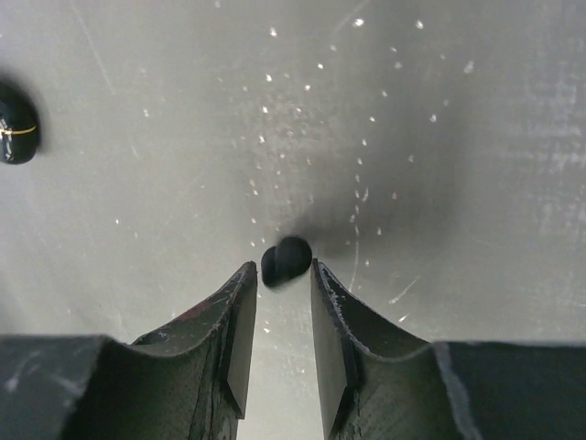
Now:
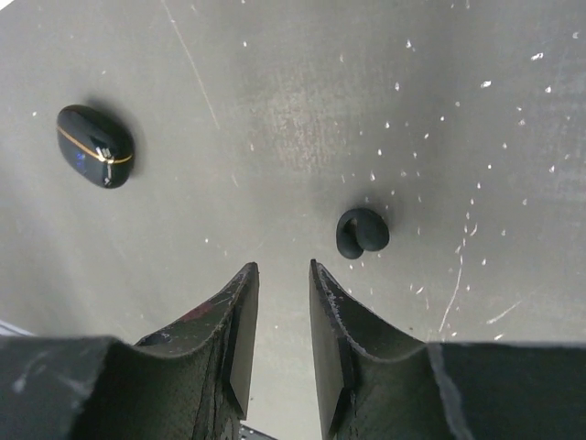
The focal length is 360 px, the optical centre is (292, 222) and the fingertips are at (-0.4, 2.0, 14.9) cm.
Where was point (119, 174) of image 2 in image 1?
[23, 149]
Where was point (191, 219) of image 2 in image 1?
[101, 198]
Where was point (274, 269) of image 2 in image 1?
[182, 252]
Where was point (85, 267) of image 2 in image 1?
[11, 257]
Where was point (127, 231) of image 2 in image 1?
[43, 214]
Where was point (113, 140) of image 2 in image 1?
[11, 109]
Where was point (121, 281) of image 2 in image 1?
[46, 272]
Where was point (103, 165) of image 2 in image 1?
[3, 138]
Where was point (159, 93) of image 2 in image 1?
[55, 58]
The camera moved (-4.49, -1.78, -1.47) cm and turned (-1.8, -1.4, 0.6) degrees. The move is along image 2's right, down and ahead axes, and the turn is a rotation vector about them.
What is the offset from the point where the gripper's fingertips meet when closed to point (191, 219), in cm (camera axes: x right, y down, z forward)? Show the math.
Match in image 1: (101, 198)
Lens distortion: small
With the camera's turn undone = (101, 198) rotated by (1.8, 1.4, -0.6) degrees = (111, 189)
Parallax in x = 111 - 191 = -80 px
Pixels from centre = 111 - 292 = -181 px
Depth = (focal length * move right - pixels from centre * move ahead) / parallax = (360 * (-4.49) - (-181) * (-1.47)) / (-80) = (-1616.4 - 266.07) / (-80) = -1882.47 / (-80) = 23.5 cm
Right of the camera = (x - centre x) * depth / focal length = (191 - 292) * 23.5 / 360 = -6.6 cm
Down from the camera = (y - centre y) * depth / focal length = (219 - 222) * 23.5 / 360 = -0.2 cm
From the fingertips = (right, down, depth) - fingertips = (-6.6, -0.2, 23.5) - (-0.4, 2.0, 14.9) = (-6.2, -2.2, 8.6) cm
Would the fingertips close on that exact spot? no
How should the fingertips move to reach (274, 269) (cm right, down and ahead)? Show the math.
Match in image 1: (182, 252)
Lens distortion: small
With the camera's turn undone = (182, 252) rotated by (1.8, 1.4, -0.6) degrees = (192, 242)
Parallax in x = 192 - 274 = -82 px
Pixels from centre = 192 - 292 = -100 px
Depth = (focal length * move right - pixels from centre * move ahead) / parallax = (360 * (-4.49) - (-100) * (-1.47)) / (-82) = (-1616.4 - 147) / (-82) = -1763.4 / (-82) = 21.5 cm
Right of the camera = (x - centre x) * depth / focal length = (274 - 292) * 21.5 / 360 = -1.1 cm
Down from the camera = (y - centre y) * depth / focal length = (269 - 222) * 21.5 / 360 = 2.8 cm
From the fingertips = (right, down, depth) - fingertips = (-1.1, 2.8, 21.5) - (-0.4, 2.0, 14.9) = (-0.7, 0.8, 6.6) cm
Would the fingertips close on that exact spot? no
